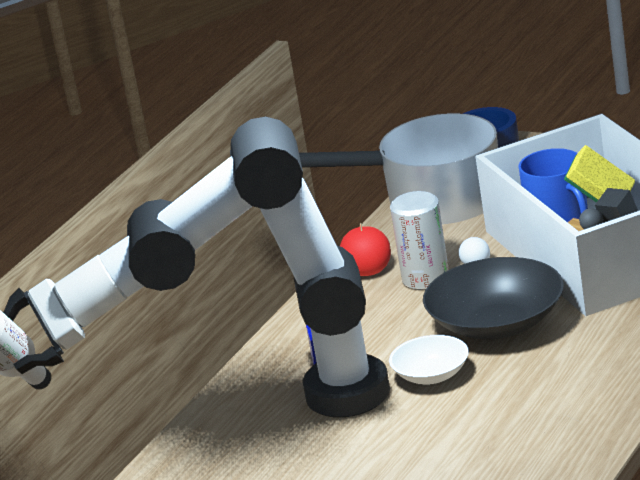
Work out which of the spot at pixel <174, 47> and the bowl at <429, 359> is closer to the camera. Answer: the bowl at <429, 359>
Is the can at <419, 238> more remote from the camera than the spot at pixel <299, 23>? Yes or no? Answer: no
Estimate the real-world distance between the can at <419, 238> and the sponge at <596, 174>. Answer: 0.26 meters
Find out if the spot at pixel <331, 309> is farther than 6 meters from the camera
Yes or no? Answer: no
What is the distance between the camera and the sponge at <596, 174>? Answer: 3.42 meters
